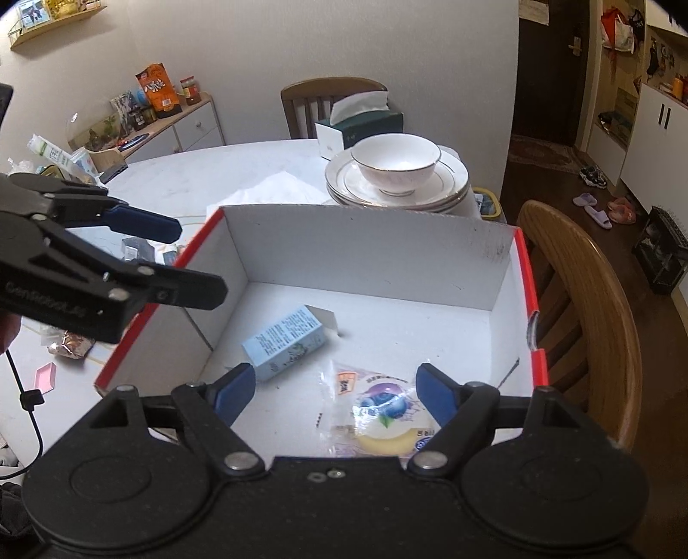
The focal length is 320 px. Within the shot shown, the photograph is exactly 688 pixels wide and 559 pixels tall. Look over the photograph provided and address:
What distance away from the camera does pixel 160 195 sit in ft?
1.95

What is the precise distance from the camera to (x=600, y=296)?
11.10 inches

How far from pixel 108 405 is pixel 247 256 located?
0.28m

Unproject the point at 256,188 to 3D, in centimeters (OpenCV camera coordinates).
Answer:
(-14.0, -18.4, 52.5)

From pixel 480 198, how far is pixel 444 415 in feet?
4.59

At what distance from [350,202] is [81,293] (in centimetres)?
34.7

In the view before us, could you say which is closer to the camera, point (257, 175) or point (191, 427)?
point (191, 427)

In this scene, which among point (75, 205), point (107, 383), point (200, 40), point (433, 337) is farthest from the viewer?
point (200, 40)

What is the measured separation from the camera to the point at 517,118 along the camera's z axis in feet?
7.05

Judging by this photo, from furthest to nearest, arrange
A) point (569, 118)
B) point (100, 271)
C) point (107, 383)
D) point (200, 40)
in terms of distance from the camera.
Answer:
1. point (569, 118)
2. point (200, 40)
3. point (107, 383)
4. point (100, 271)

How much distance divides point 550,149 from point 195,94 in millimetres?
2733

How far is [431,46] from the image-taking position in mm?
880

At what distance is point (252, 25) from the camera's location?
0.91m

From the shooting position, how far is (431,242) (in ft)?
0.87

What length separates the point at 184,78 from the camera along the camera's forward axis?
1113mm

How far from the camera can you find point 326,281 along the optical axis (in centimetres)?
34.0

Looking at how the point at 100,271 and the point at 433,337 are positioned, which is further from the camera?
the point at 433,337

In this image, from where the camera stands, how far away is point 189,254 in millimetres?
259

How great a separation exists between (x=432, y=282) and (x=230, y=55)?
4.423 ft

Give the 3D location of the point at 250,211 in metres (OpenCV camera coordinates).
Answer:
(-0.083, -0.079, 0.293)

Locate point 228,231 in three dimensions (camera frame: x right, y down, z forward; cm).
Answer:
(-11.2, -6.4, 31.4)

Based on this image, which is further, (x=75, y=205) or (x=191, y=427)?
(x=75, y=205)

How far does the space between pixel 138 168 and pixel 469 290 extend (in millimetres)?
923
